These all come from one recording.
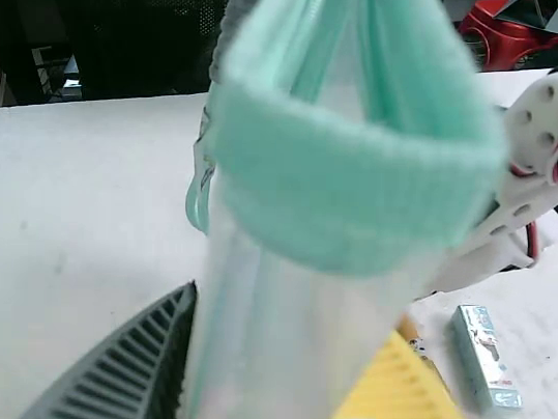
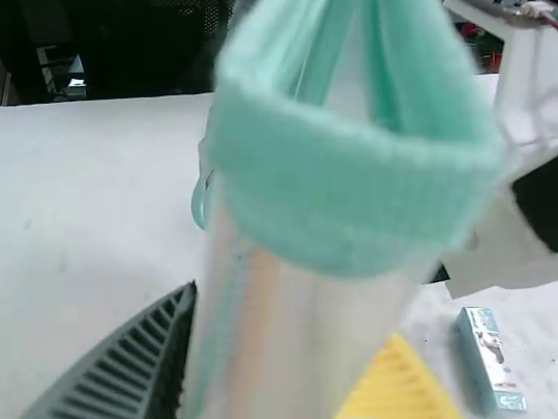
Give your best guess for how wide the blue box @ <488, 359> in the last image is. 2.2 cm
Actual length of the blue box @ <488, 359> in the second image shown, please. 5.7 cm
